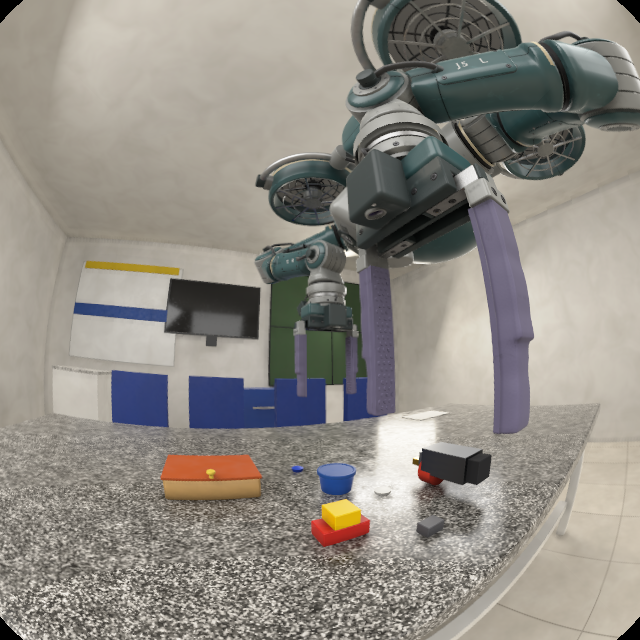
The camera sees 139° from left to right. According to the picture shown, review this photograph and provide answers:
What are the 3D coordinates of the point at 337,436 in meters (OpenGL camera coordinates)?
(0.078, -0.517, -1.089)

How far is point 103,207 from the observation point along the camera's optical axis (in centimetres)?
238.0

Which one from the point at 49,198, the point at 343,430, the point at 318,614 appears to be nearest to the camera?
the point at 318,614

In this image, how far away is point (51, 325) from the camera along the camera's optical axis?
99.57 inches

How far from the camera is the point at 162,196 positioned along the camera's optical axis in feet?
8.096

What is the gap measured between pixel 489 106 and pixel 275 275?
1.628 feet

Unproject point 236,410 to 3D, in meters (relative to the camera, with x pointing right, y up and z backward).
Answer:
(-0.656, -0.711, -1.915)

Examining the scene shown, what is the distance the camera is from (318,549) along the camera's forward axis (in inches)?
12.08

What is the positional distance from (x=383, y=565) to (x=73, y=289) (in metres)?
4.728

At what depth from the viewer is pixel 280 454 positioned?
825 millimetres

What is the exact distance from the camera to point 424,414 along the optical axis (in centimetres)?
146.2

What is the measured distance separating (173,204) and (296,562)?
345.2 centimetres

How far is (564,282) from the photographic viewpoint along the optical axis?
2.249 metres

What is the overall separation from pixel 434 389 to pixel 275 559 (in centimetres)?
450.0

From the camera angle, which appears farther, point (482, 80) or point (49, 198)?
point (49, 198)

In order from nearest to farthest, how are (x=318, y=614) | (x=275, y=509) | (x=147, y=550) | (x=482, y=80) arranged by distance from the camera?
(x=482, y=80) < (x=318, y=614) < (x=147, y=550) < (x=275, y=509)

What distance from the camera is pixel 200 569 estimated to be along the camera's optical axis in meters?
0.222

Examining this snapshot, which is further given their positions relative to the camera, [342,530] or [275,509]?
[275,509]

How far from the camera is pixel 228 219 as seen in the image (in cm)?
314.3

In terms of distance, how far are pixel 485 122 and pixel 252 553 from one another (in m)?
0.728

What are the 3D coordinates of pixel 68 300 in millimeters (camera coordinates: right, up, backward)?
(-3869, 300, -2726)

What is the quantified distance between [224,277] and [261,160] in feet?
7.222
